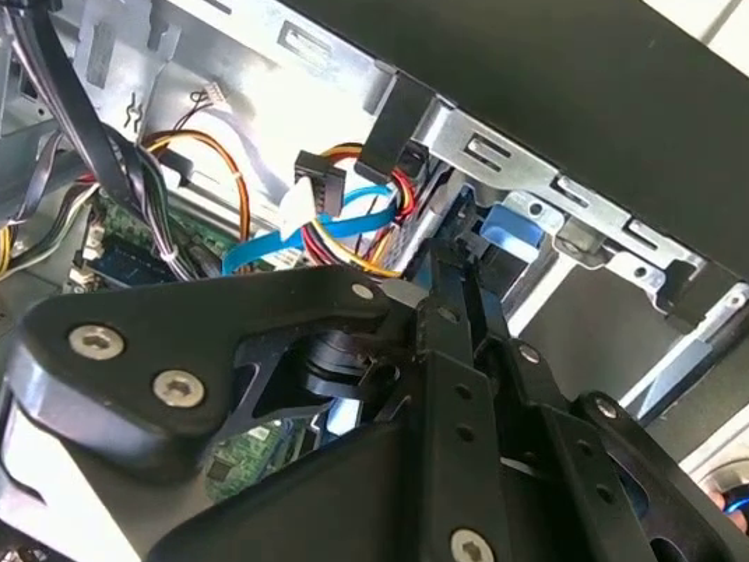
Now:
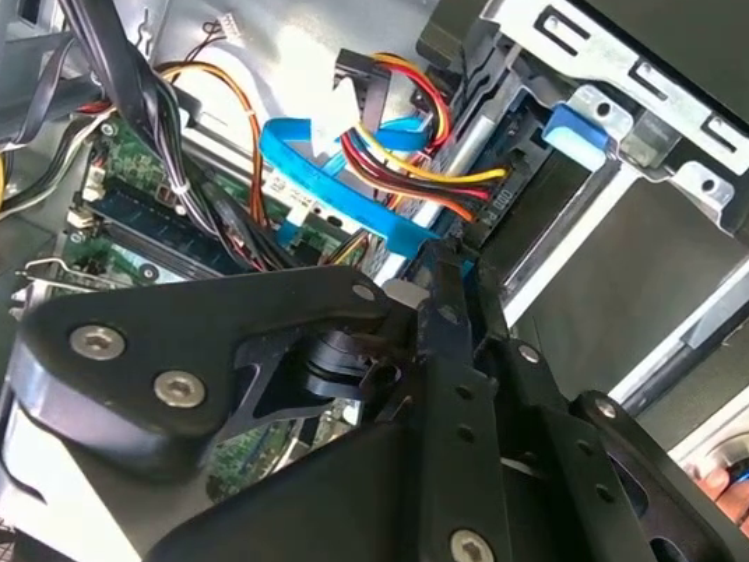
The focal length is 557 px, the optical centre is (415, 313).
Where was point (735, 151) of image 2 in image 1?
[657, 249]
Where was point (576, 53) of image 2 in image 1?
[500, 169]
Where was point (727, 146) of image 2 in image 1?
[648, 244]
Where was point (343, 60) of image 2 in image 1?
[301, 162]
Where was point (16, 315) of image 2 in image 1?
hidden
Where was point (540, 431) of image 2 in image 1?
on the gripper
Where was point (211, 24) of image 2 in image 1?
[198, 93]
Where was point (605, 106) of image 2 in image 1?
[537, 206]
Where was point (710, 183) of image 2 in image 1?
[642, 270]
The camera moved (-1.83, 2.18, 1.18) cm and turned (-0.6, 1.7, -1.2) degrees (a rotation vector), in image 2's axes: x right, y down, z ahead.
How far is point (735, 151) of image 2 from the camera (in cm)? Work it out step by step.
In image 1: (657, 249)
Lens distortion: small
Without the rotation = (657, 249) rotated by (0.6, -1.7, 1.2) degrees = (639, 249)
Parallax in y = 249 - 151 = 98 px
Pixels from centre = 249 - 313 = -64 px
Depth = (focal length * move down - pixels from centre * move ahead) / parallax = (557 * 2.18 - (-64) * 1.18) / 98 = (1214.26 - (-75.52)) / 98 = 1289.78 / 98 = 13.2 cm
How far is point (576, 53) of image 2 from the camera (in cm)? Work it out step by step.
In image 1: (500, 169)
Lens distortion: small
Without the rotation = (500, 169) rotated by (0.6, -1.7, 1.2) degrees = (486, 165)
Parallax in y = 165 - 53 = 112 px
Pixels from centre = 165 - 313 = -148 px
Depth = (focal length * move down - pixels from centre * move ahead) / parallax = (557 * 2.18 - (-148) * 1.18) / 112 = (1214.26 - (-174.64)) / 112 = 1388.9 / 112 = 12.4 cm
